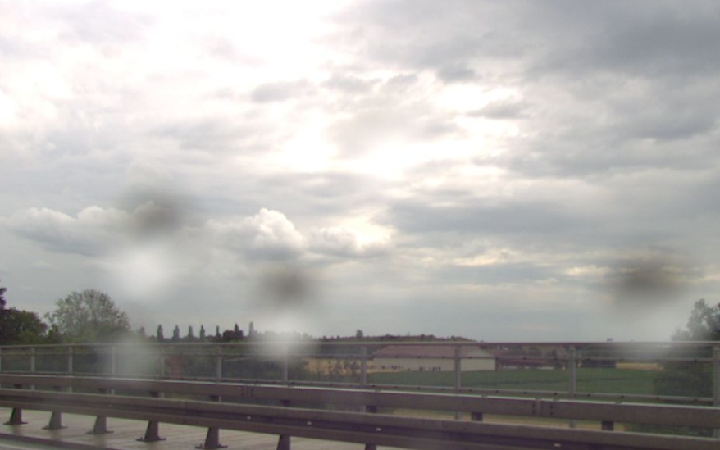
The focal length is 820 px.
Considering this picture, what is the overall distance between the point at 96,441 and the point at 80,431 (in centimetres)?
120

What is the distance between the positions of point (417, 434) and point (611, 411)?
1.90m

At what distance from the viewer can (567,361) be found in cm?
1054

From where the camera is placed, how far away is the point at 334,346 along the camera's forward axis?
43.2 feet

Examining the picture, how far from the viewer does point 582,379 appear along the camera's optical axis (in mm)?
10425

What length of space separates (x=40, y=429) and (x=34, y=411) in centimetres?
57

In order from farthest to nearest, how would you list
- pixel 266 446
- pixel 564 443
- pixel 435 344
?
pixel 435 344
pixel 266 446
pixel 564 443

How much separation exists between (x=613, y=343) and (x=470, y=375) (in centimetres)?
230

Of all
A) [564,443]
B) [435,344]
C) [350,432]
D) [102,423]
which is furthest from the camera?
[102,423]

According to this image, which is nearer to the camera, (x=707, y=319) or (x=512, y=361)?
(x=512, y=361)

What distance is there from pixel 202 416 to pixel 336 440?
2.34 meters

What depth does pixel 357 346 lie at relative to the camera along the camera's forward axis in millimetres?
12873

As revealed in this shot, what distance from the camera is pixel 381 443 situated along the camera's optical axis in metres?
7.98

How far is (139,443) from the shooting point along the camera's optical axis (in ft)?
35.5

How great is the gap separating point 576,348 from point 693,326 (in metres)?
26.1

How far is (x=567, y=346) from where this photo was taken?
34.7 ft

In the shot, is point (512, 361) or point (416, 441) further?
point (512, 361)

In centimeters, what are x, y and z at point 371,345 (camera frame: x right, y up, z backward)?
(18, -184, -1269)

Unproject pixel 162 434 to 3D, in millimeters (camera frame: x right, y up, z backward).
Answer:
(-2844, -2932, -11522)

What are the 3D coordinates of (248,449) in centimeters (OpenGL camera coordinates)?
(-143, -279, -1025)

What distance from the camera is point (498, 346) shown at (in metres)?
11.3

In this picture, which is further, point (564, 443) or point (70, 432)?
point (70, 432)

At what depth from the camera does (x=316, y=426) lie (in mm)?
8622
